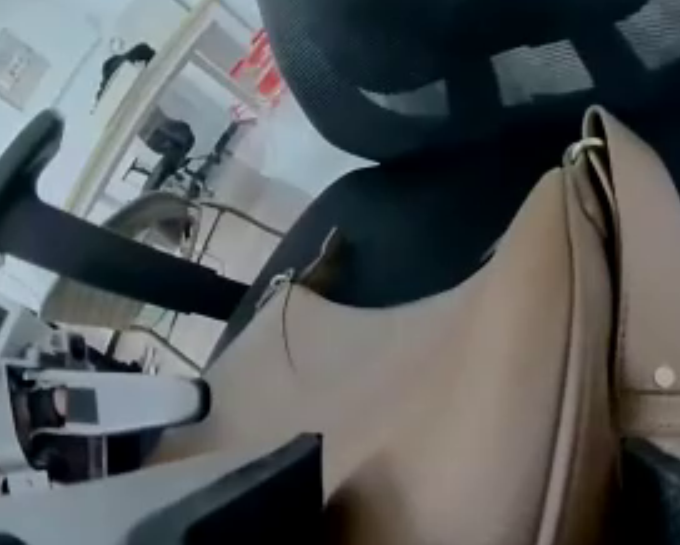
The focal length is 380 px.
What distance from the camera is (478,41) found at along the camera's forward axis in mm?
261

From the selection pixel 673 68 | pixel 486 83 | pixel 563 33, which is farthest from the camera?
pixel 486 83

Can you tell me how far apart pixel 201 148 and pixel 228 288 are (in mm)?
3231

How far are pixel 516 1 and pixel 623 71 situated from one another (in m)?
0.10

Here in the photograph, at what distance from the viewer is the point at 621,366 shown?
0.08m

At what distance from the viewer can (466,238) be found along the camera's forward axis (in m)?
0.25

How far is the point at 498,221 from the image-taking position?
0.24 meters

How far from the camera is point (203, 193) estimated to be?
3.00 m

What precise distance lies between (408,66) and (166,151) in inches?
119.50

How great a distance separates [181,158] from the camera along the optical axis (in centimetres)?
296.4

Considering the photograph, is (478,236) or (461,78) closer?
(478,236)

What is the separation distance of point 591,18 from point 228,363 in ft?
1.02

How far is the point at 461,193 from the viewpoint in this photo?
0.937ft

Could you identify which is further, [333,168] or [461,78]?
[333,168]

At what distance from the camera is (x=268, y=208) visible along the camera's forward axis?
6.067ft

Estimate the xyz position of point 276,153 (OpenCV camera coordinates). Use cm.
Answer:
(-12.8, -22.5, 73.0)

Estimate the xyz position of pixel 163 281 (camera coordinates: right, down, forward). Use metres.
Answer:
(-0.183, 0.010, 0.399)
